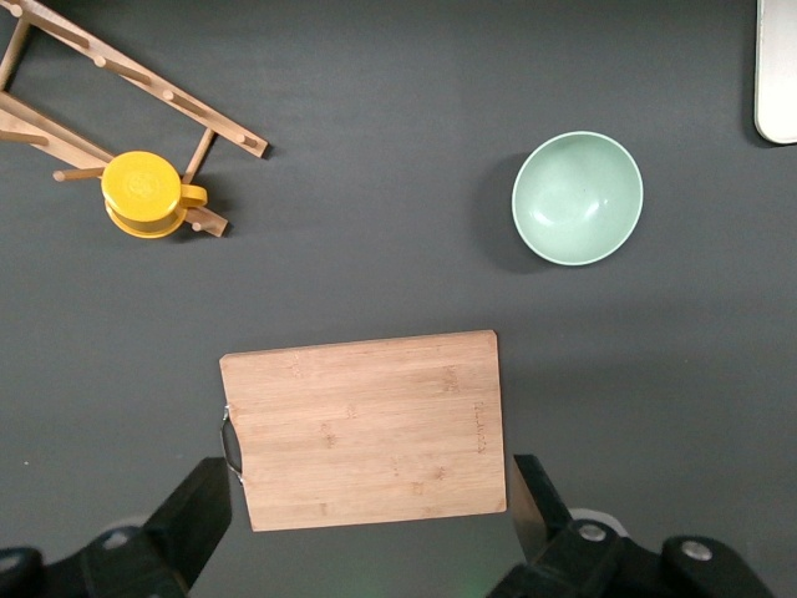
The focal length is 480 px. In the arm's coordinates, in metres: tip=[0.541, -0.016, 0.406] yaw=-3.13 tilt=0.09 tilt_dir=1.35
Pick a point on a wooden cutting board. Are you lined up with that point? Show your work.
Wooden cutting board: at (375, 430)
Where the gripper would land: (401, 294)
Gap right in the picture ~ -0.034 m
Gap up in the picture ~ -0.167 m
Picture right, in the arm's axes = (cos(yaw), sin(yaw)) = (cos(-3.13), sin(-3.13)) = (-1.000, -0.012)
Picture up, in the arm's axes = (-sin(yaw), cos(yaw)) = (0.012, -1.000)
Move = gap right * picture right + gap up * picture up = -0.034 * (-1.000, -0.012) + (-0.167) * (0.012, -1.000) = (0.032, 0.167) m
Goal = tip + move = (0.541, -0.016) + (0.032, 0.167) = (0.573, 0.151) m
Distance to move = sqrt(0.032**2 + 0.167**2) = 0.170 m
Lined up (within 0.02 m)? 0.170 >= 0.02, so no
